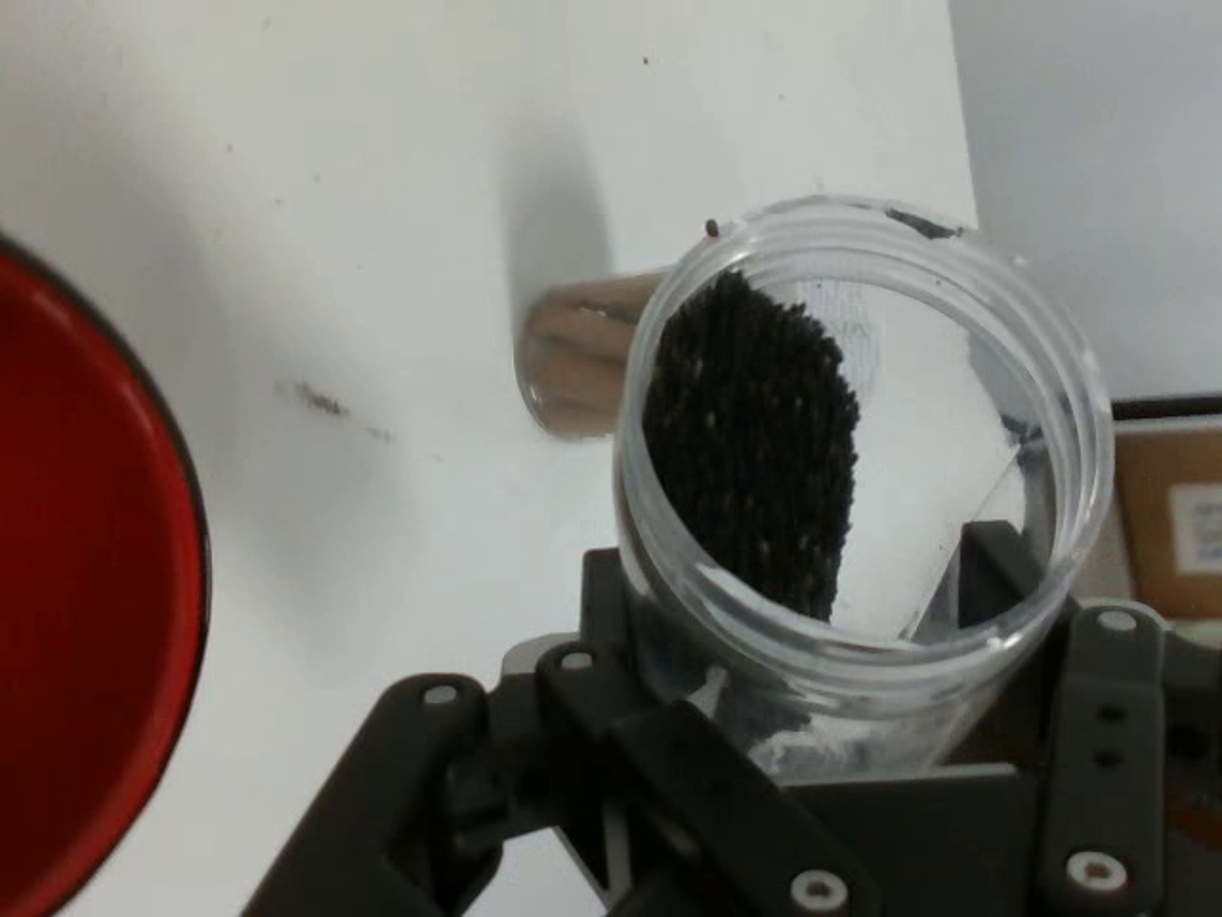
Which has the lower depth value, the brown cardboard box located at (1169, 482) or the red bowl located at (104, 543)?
red bowl

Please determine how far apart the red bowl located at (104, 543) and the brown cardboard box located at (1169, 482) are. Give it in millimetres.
1255

